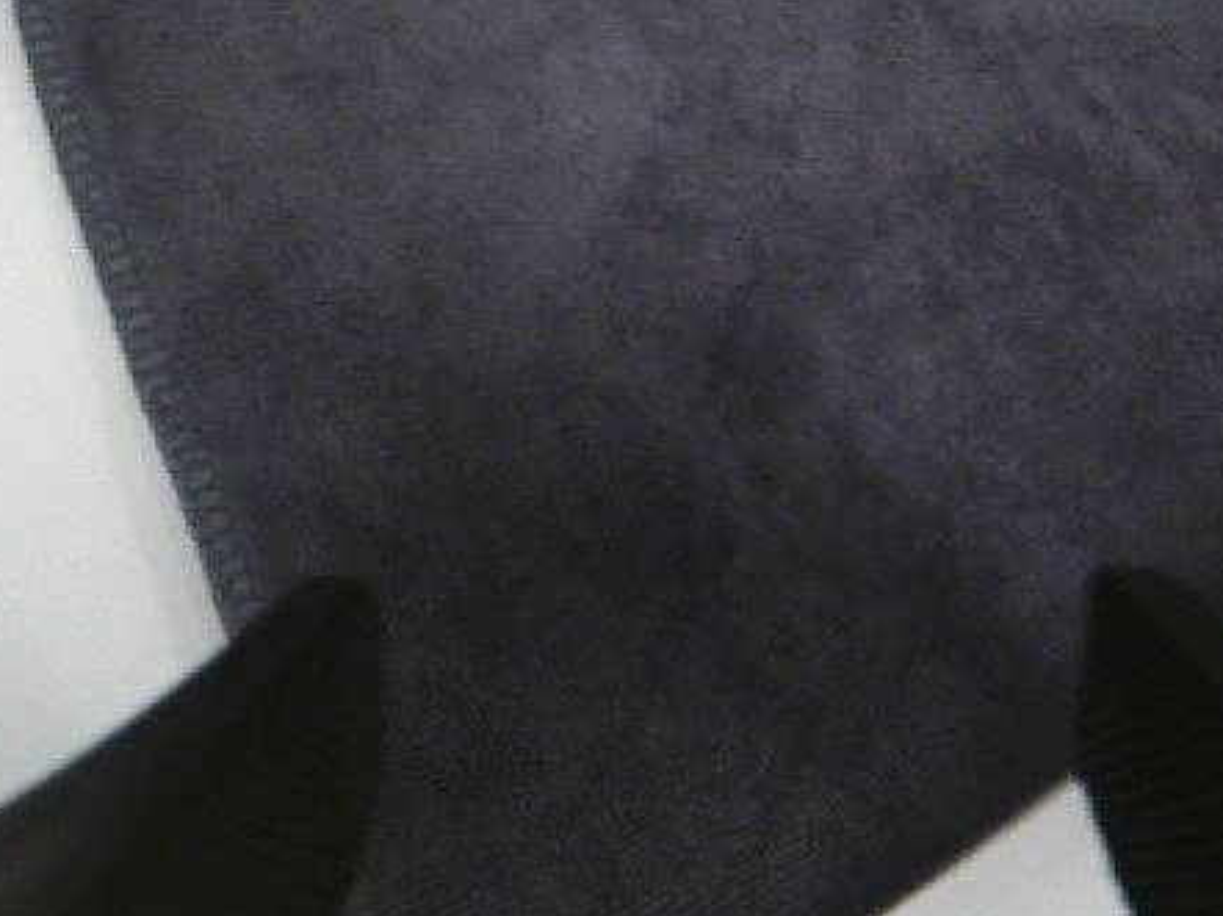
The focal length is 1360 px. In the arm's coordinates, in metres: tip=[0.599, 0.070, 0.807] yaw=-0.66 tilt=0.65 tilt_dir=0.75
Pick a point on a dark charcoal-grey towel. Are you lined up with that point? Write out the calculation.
Dark charcoal-grey towel: pixel (723, 195)
Spot straight below the gripper: (645, 683)
Gap right in the picture: about 0.011 m
Gap up in the picture: about 0.078 m
Picture right, in the arm's axes = (cos(yaw), sin(yaw)) = (cos(-0.66), sin(-0.66)) = (0.790, -0.613)
Picture up, in the arm's axes = (-sin(yaw), cos(yaw)) = (0.613, 0.790)
Move = gap right * picture right + gap up * picture up = 0.011 * (0.790, -0.613) + 0.078 * (0.613, 0.790) = (0.057, 0.055) m
Goal = tip + move = (0.599, 0.070) + (0.057, 0.055) = (0.656, 0.125) m
Length of the move = sqrt(0.057^2 + 0.055^2) = 0.079 m
Lined up (within 0.02 m)? 0.079 >= 0.02, so no
